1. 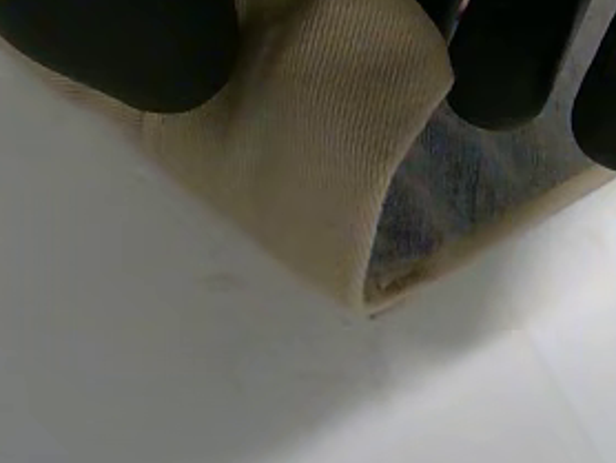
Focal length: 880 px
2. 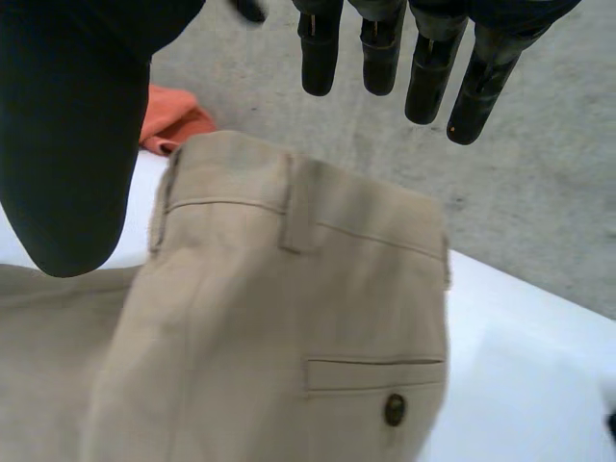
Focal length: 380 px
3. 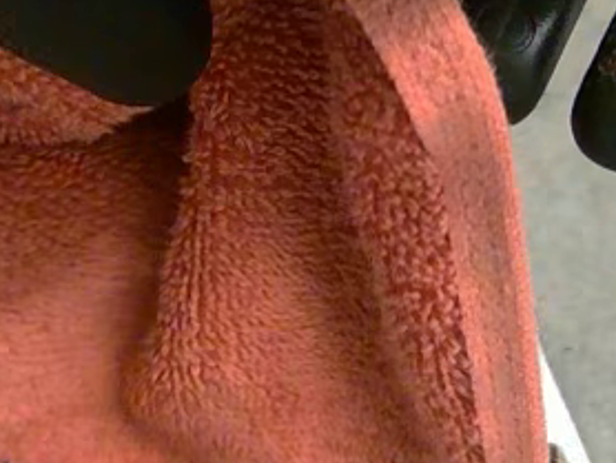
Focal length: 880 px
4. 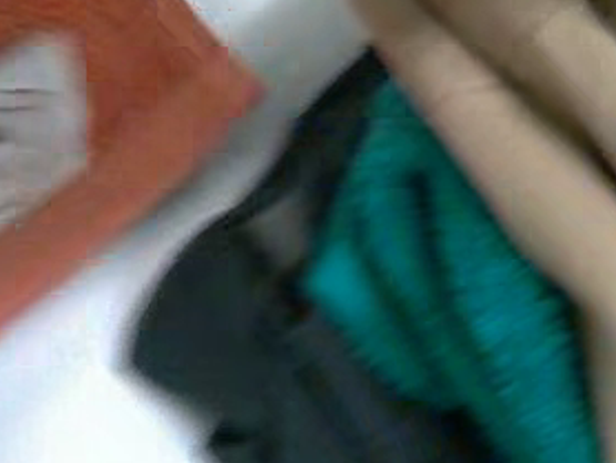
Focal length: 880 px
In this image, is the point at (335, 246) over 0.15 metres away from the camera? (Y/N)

Y

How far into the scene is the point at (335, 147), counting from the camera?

0.256 metres

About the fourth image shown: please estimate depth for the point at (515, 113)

0.158 metres

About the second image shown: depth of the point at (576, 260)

0.533 metres

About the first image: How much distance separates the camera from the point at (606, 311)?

0.167 metres

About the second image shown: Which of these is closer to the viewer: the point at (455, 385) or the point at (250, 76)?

The point at (455, 385)

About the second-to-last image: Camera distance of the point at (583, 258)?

0.651 metres

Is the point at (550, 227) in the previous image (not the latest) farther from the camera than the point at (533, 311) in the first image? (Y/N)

Y

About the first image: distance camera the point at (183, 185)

0.132 metres

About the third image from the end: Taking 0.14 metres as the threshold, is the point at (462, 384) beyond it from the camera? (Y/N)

Y

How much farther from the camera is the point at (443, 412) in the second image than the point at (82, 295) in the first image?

0.161 metres

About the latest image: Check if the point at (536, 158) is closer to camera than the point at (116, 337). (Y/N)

Y

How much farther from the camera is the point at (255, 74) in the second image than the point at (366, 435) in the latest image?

0.516 metres

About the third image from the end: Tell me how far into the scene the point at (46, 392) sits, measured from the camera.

0.206 metres

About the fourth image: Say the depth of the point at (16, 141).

0.213 metres

